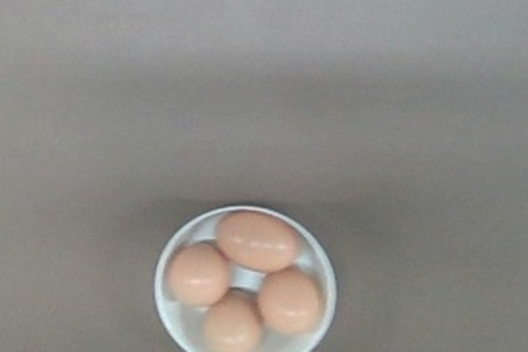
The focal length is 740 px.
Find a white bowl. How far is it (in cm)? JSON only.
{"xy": [276, 351], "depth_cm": 50.9}
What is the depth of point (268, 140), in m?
0.525
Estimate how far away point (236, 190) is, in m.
0.534
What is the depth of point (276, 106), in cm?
52.0
